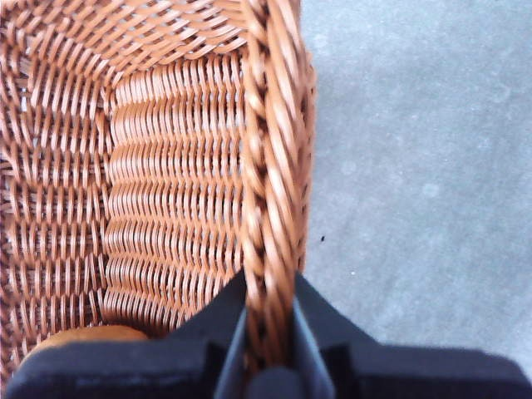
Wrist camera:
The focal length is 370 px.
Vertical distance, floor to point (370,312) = 0.0 centimetres
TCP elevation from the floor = 15.7 centimetres
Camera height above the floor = 28.2 centimetres
